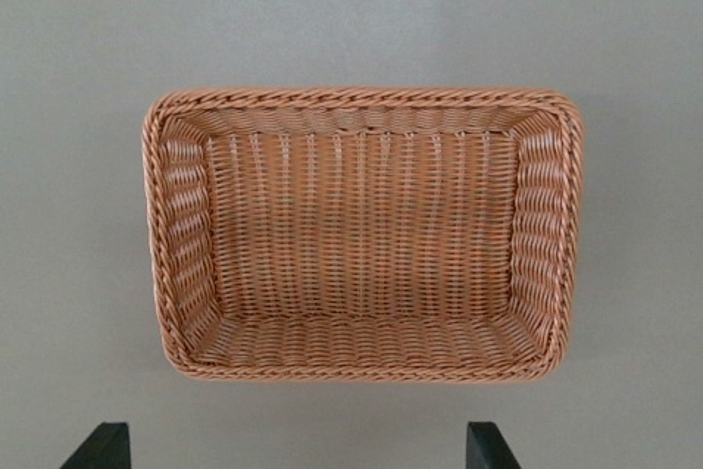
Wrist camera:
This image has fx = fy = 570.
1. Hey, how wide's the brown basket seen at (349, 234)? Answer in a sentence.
That'd be about 23.8 cm.
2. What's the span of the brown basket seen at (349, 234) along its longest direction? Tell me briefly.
33.8 cm.
